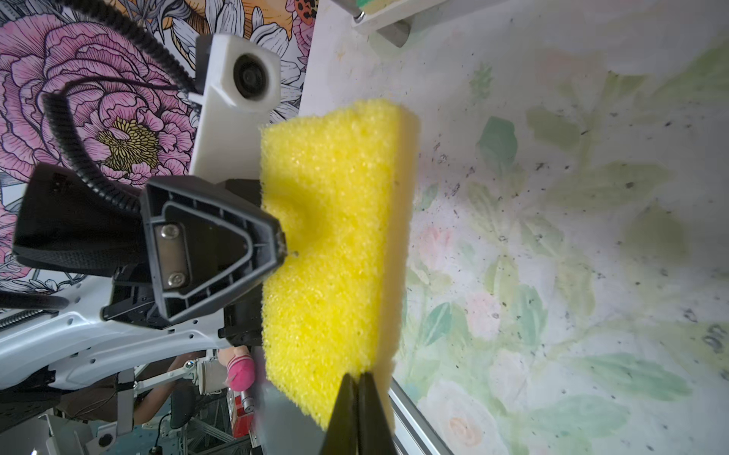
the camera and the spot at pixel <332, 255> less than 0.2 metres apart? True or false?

True.

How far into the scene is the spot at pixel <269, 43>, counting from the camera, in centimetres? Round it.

55 centimetres.

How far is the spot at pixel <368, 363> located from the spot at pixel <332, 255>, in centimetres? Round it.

4 centimetres.

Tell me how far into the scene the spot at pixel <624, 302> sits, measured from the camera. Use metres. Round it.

0.16 metres.

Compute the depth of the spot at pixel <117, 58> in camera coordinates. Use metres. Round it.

0.45 metres.

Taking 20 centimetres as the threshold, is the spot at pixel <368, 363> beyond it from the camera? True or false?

False.

